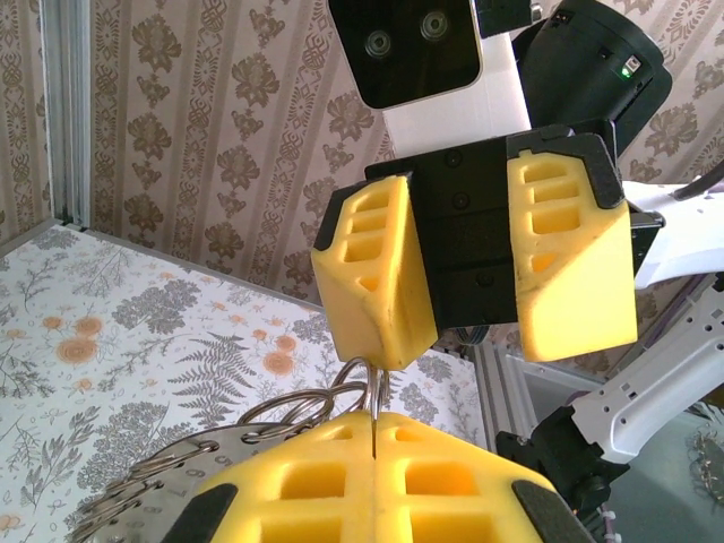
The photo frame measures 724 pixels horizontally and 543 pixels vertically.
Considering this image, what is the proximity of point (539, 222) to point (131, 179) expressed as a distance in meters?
0.75

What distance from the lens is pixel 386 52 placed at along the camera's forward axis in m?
0.14

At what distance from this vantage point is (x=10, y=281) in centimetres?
56.0

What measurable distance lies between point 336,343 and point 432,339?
0.04m

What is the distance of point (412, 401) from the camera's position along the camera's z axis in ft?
2.05

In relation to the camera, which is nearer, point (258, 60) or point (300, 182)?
point (258, 60)

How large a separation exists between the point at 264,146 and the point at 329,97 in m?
0.12

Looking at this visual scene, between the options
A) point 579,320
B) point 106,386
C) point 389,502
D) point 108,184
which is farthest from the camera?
point 108,184

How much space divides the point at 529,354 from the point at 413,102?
100 mm

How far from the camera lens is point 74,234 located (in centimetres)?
66.9

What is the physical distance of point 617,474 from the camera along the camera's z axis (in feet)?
1.47

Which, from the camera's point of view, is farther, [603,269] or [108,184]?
[108,184]

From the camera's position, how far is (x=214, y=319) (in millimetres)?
625

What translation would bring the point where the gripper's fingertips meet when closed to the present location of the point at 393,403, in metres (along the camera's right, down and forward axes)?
(0.036, 0.146, 0.513)

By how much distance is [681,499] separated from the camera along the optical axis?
0.64 meters

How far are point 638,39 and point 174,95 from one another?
617 millimetres

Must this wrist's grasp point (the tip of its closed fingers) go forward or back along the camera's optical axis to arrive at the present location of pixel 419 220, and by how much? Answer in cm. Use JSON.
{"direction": "forward", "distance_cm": 6.3}

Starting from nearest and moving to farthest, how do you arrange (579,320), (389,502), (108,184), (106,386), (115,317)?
(389,502)
(579,320)
(106,386)
(115,317)
(108,184)

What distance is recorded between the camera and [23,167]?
24.53 inches

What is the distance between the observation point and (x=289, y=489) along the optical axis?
72 mm

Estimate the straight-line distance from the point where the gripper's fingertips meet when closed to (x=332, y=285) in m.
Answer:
0.04

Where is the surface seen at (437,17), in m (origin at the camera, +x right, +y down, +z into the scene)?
(0.022, -0.078, 0.133)

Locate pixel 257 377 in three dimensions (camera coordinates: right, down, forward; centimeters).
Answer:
(-14.0, 13.6, 56.8)

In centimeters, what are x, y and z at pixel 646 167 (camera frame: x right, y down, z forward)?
(40.2, -14.9, 62.5)

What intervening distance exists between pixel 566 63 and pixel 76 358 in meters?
0.56

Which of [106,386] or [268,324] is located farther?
[268,324]

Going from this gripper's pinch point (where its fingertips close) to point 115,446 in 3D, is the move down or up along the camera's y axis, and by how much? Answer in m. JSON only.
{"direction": "down", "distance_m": 0.140}
